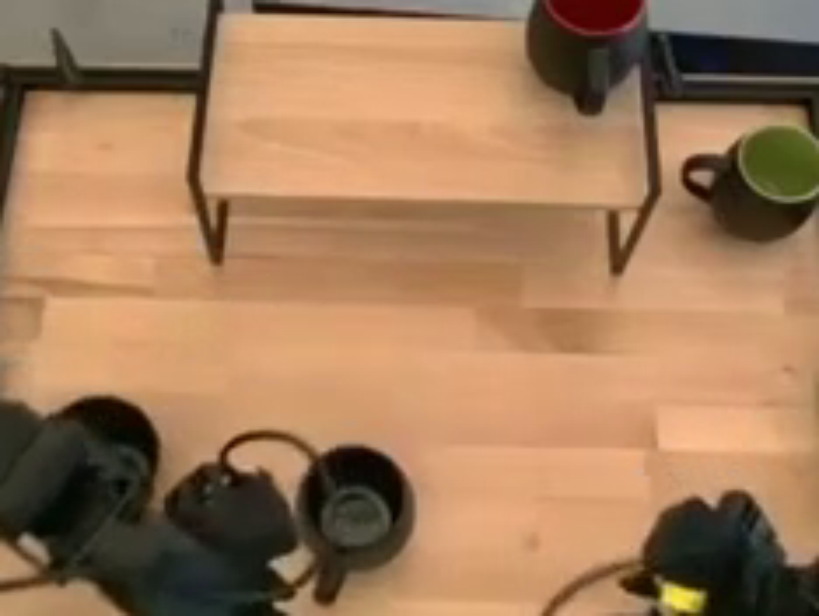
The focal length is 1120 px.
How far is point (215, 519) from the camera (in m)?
0.737
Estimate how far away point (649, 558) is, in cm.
73.1
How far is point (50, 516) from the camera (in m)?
0.652
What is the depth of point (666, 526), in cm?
73.5
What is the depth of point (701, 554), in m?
0.721
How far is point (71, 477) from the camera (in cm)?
65.6
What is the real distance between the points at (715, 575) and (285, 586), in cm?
30.7
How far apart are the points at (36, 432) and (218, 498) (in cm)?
14.4
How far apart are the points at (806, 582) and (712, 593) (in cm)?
7.8
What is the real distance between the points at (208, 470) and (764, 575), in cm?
38.9
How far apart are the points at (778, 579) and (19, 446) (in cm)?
47.8
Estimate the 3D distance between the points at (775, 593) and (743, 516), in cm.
9.1
